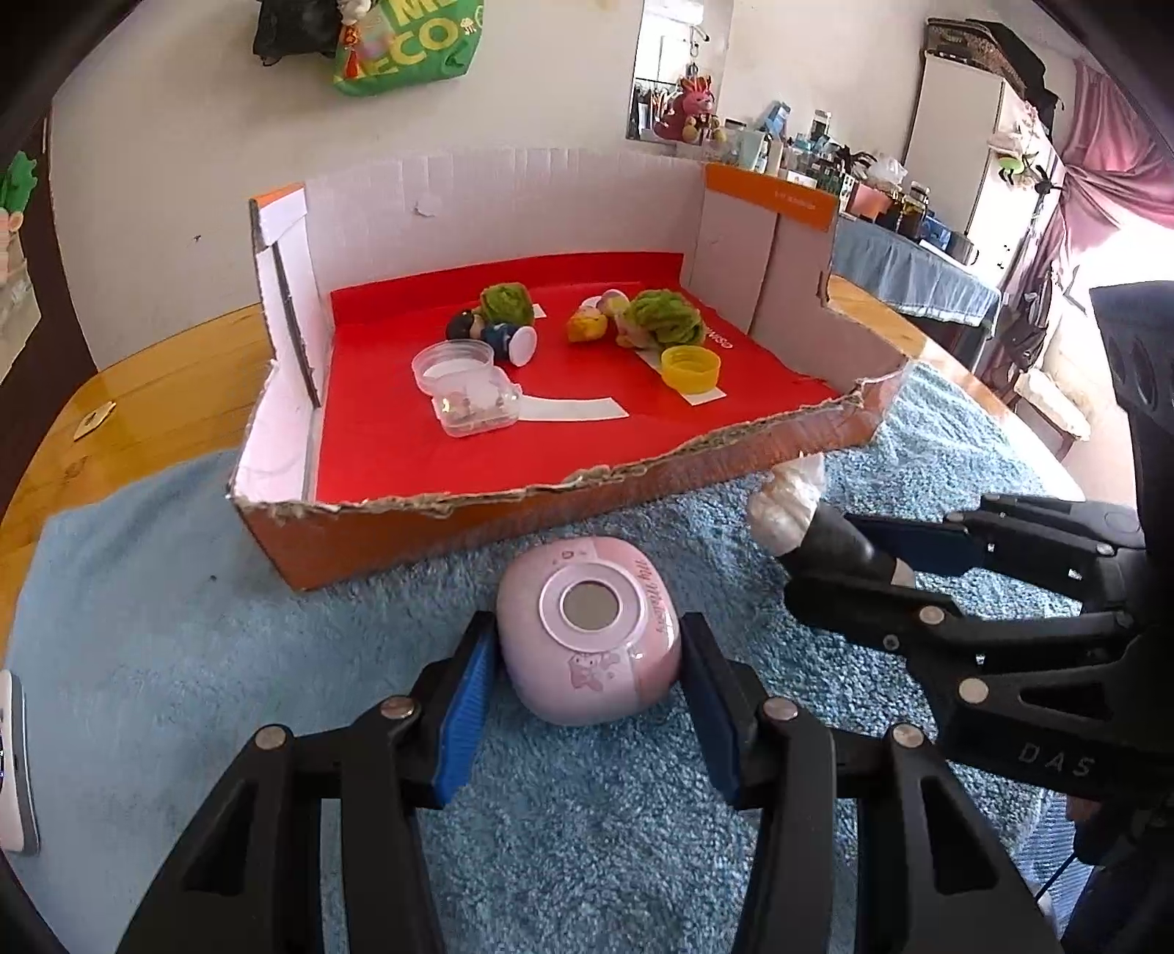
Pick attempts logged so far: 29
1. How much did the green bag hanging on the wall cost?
Can't tell the price of the bag from a photo.
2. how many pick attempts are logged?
29 pick attempts
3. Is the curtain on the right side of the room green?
No, it's pink.
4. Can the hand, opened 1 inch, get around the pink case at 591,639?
No.
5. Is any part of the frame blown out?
Yes, the area at the far right by the curtain is overexposed.
